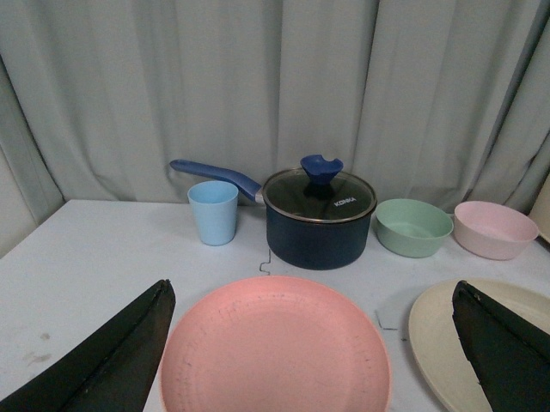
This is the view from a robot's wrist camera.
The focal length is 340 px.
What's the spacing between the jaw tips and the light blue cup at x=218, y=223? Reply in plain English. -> 431 mm, roughly.
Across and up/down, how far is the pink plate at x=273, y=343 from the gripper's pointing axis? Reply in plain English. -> You'd move 10 mm to the left and 256 mm down.
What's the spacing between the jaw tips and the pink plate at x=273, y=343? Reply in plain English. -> 315 mm, roughly.
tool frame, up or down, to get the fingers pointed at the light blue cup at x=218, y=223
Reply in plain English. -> It's down.
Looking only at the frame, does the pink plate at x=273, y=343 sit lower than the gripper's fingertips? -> Yes.
